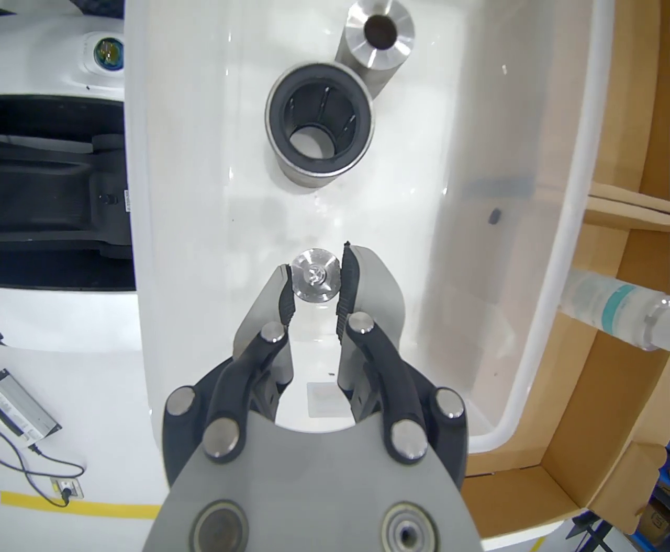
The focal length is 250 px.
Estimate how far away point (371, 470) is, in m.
0.052
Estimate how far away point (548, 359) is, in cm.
24.8
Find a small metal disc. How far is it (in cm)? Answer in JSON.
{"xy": [313, 286], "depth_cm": 12.9}
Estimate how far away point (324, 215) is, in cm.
19.3
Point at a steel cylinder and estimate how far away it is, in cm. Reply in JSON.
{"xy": [367, 61], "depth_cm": 12.6}
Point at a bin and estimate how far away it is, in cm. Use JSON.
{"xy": [570, 219], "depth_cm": 10.9}
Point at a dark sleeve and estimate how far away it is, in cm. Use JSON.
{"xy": [320, 113], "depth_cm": 14.7}
